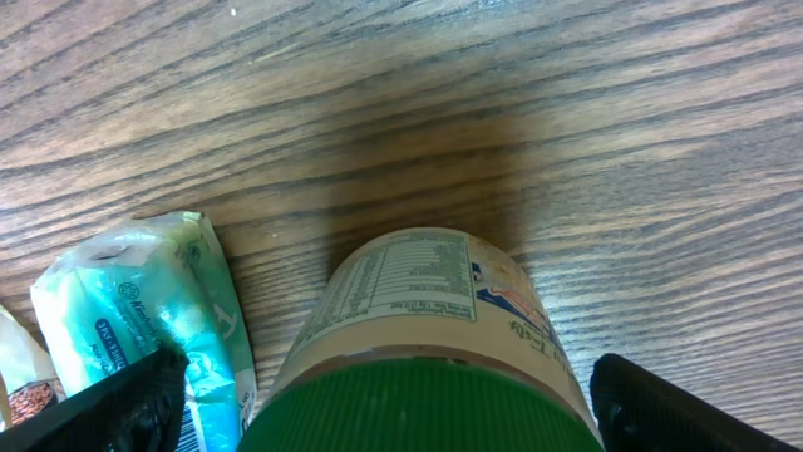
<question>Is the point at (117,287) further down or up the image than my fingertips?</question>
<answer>up</answer>
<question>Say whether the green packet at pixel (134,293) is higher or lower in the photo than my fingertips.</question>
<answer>higher</answer>
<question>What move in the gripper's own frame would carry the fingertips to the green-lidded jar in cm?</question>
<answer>0.5 right, 2.6 up and 2.5 back</answer>
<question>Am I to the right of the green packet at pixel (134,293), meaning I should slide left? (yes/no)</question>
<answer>yes</answer>
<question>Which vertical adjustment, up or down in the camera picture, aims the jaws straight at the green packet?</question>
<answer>up</answer>
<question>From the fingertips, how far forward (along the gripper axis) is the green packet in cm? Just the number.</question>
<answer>0.5</answer>
